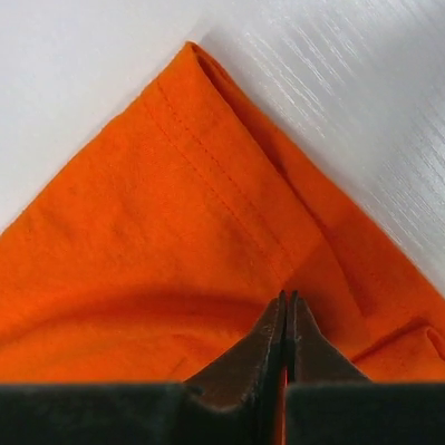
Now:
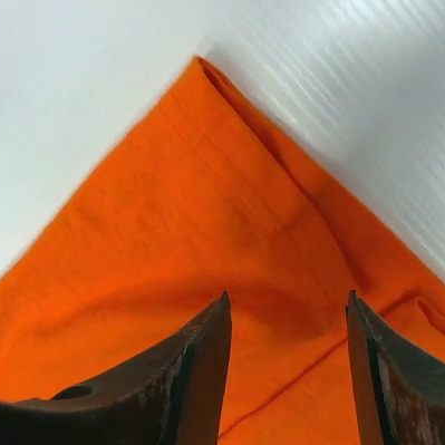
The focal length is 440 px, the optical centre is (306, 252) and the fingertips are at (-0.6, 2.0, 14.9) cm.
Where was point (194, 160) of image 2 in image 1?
[181, 164]
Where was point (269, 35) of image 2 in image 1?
[267, 18]
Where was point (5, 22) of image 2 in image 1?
out of view
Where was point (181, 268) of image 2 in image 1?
[160, 283]
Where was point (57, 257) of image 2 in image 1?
[15, 264]
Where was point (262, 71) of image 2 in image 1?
[262, 62]
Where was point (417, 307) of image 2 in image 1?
[426, 337]
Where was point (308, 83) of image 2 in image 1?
[309, 76]
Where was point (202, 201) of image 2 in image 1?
[188, 211]
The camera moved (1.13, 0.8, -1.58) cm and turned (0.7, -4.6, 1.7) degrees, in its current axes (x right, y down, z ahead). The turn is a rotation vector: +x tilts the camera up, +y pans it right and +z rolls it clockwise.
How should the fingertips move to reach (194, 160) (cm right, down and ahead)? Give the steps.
Match in image 1: (181, 164)
Lens distortion: small
With the camera's turn undone = (181, 164) rotated by (-0.7, 4.6, -1.7) degrees = (216, 174)
Shift in x = 216 - 194 = 22 px
Pixels from centre = 216 - 306 = -90 px
Depth = (focal length * move right - pixels from centre * move ahead) / shift = (440 * 1.13 - (-90) * (-1.58)) / 22 = (497.2 - 142.2) / 22 = 355 / 22 = 16.1 cm
Right of the camera = (x - centre x) * depth / focal length = (194 - 306) * 16.1 / 440 = -4.1 cm
Down from the camera = (y - centre y) * depth / focal length = (160 - 252) * 16.1 / 440 = -3.4 cm
Offset = (right, down, depth) - fingertips = (-4.1, -3.4, 16.1) - (-0.6, 2.0, 14.9) = (-3.5, -5.4, 1.2) cm
Between the fingers? no
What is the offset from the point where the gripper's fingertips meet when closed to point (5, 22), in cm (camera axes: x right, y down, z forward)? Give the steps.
Match in image 1: out of view, so can't triangulate
Estimated depth: about 15.8 cm
Right of the camera: about -11.0 cm
Down from the camera: about -8.4 cm
Offset = (right, down, depth) - fingertips = (-11.0, -8.4, 15.8) - (-0.6, 2.0, 14.9) = (-10.4, -10.4, 0.9) cm
Between the fingers? no
